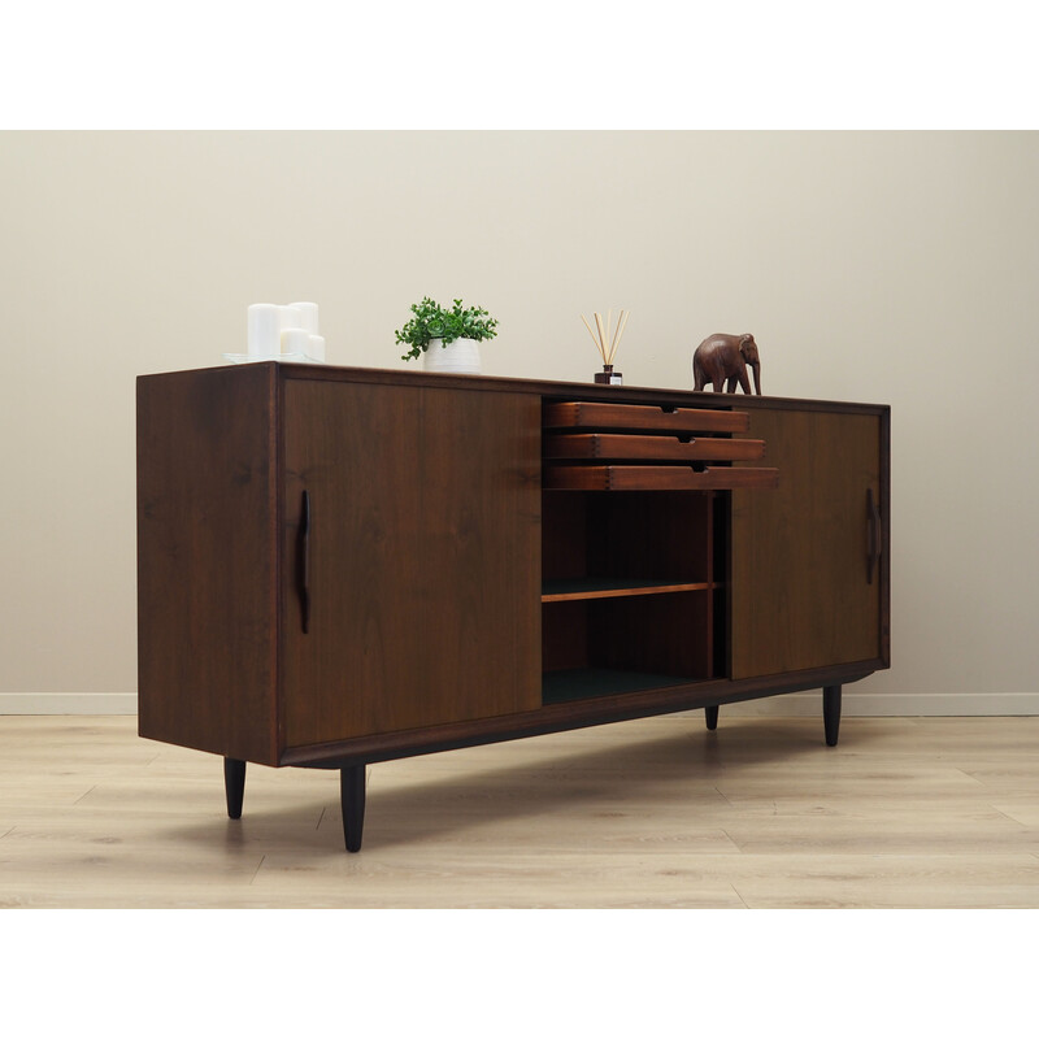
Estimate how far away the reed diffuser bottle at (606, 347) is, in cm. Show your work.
Endpoints: (610, 310), (603, 384)
Real size ≈ 17.4 cm
Size in pixels = sqrt((610 - 603)^2 + (384 - 310)^2) = 74 px
Focal length ≈ 1180 px
Distance from the camera = focal length * real size / size in pixels = 1180 * 17.4 / 74 = 277.5 cm
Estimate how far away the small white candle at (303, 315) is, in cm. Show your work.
Endpoints: (310, 301), (310, 334)
Real size ≈ 6.1 cm
Size in pixels = 334 - 301 = 33 px
Distance from the camera = focal length * real size / size in pixels = 1180 * 6.1 / 33 = 218.1 cm
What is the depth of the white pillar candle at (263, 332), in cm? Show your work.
Endpoints: (263, 303), (263, 361)
Real size ≈ 10.5 cm
Size in pixels = 361 - 303 = 58 px
Distance from the camera = focal length * real size / size in pixels = 1180 * 10.5 / 58 = 213.6 cm
